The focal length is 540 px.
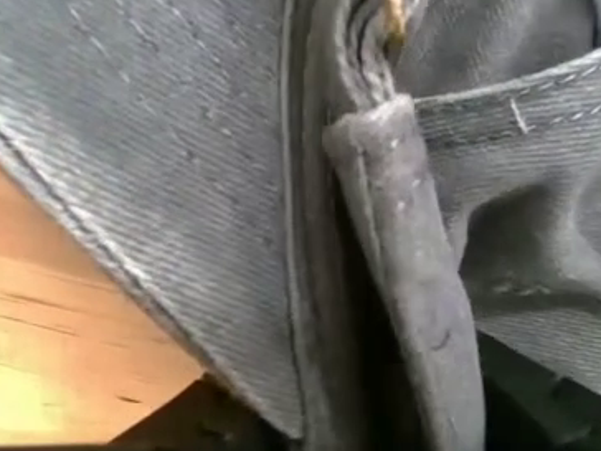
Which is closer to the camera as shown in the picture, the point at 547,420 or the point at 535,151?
the point at 547,420

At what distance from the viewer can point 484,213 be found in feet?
0.297

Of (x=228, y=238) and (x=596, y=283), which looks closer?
(x=228, y=238)

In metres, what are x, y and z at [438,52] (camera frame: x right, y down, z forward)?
(0.022, -0.027, 0.083)

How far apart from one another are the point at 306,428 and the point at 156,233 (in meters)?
0.033

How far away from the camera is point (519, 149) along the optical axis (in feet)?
0.270

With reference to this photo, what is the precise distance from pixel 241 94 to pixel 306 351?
0.036 metres

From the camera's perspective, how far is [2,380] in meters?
0.098

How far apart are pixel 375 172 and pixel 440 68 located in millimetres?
29

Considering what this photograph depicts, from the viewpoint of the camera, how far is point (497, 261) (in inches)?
3.71

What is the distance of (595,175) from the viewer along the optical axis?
87 millimetres

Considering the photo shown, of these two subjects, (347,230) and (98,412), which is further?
(98,412)

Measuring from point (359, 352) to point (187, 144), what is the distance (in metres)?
0.038

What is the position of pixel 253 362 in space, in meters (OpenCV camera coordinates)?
(-0.006, 0.018, 0.069)

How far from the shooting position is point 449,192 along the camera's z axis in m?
0.084

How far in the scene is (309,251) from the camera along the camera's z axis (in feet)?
0.244

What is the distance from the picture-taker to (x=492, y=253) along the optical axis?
0.308ft

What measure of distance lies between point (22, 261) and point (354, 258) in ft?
0.180

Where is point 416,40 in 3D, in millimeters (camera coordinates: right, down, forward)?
(18, -28, 82)

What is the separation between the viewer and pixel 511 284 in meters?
0.096
